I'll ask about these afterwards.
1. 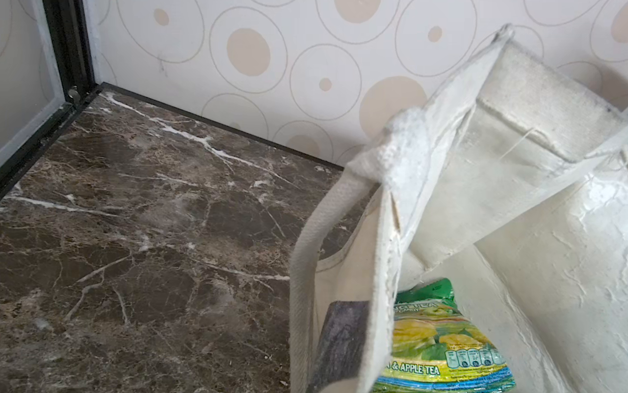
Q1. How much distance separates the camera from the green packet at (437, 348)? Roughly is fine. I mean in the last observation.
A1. 23 cm.

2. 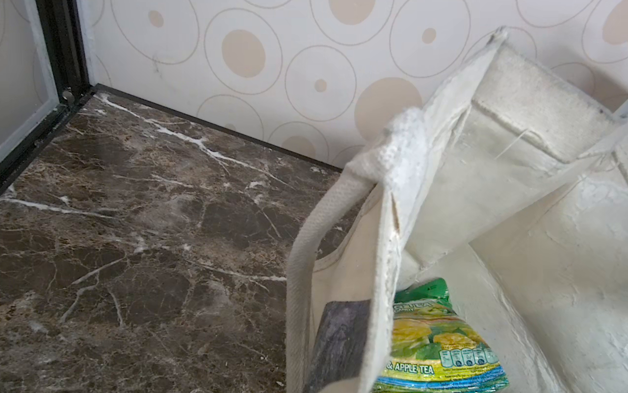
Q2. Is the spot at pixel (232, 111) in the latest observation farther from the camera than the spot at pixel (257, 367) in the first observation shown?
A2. Yes.

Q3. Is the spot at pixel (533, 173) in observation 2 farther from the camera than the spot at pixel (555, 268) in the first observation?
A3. No.

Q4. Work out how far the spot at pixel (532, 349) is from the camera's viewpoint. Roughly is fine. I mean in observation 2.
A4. 26 cm.

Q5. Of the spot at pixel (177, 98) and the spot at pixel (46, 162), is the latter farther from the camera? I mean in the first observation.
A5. No.

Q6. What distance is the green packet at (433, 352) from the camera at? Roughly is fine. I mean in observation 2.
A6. 23 cm.

